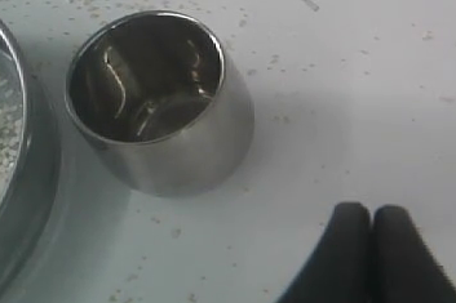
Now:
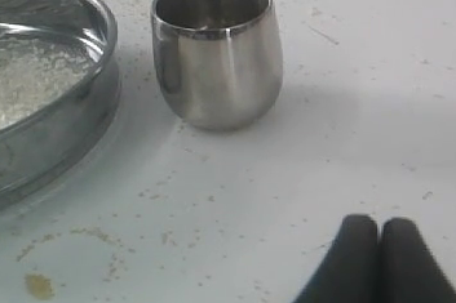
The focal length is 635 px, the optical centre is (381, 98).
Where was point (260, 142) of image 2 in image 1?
[239, 198]
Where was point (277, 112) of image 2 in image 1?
[253, 145]
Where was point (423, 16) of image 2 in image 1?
out of view
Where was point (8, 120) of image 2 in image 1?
out of view
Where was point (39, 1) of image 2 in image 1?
out of view
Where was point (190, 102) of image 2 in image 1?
[145, 185]
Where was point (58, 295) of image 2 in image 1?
out of view
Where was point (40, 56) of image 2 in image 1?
out of view
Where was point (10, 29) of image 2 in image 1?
out of view
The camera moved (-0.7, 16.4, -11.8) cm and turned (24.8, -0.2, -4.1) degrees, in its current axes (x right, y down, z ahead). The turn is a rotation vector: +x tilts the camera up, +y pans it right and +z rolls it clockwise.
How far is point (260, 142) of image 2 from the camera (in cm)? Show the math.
Same point in image 1: (239, 198)
Lens distortion: small
Corrected for the turn = (239, 198) rotated by (-24.8, 0.2, 4.1) degrees = (196, 508)
Shift in y = 508 - 142 = 366 px
Pixels from centre = 508 - 98 = 410 px
Depth = (focal length · move down - pixels from centre · move ahead) / shift = (635 · 16.4 - 410 · (-11.8)) / 366 = (10414 - (-4838)) / 366 = 15252 / 366 = 41.7 cm
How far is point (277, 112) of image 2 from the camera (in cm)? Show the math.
Same point in image 1: (253, 145)
Lens distortion: small
Corrected for the turn = (253, 145) rotated by (-24.8, 0.2, 4.1) degrees = (224, 439)
Shift in y = 439 - 112 = 327 px
Pixels from centre = 439 - 98 = 341 px
Depth = (focal length · move down - pixels from centre · move ahead) / shift = (635 · 16.4 - 341 · (-11.8)) / 327 = (10414 - (-4023.8)) / 327 = 14437.8 / 327 = 44.2 cm
